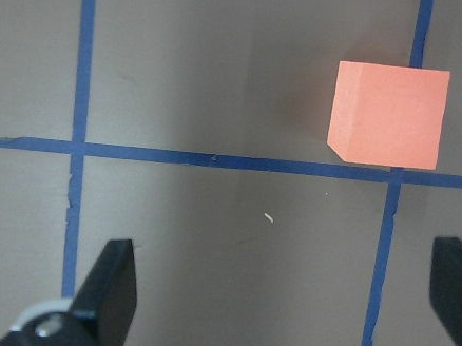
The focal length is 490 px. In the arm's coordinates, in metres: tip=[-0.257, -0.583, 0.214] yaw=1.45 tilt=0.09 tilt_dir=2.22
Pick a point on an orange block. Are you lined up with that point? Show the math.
Orange block: pixel (388, 107)
Where the gripper would land: (250, 142)
Error right in the picture ~ 0.084 m
Error up in the picture ~ 0.030 m
Picture right, in the arm's axes = (cos(yaw), sin(yaw)) = (cos(1.45), sin(1.45)) = (0.121, 0.993)
Picture up, in the arm's axes = (-sin(yaw), cos(yaw)) = (-0.993, 0.121)
Move = error right * picture right + error up * picture up = 0.084 * (0.121, 0.993) + 0.030 * (-0.993, 0.121) = (-0.020, 0.087) m
New position = tip + move = (-0.257, -0.583) + (-0.020, 0.087) = (-0.277, -0.496) m
Distance to move = sqrt((-0.020)**2 + 0.087**2) = 0.089 m
Lined up (within 0.02 m)? 0.089 >= 0.02, so no
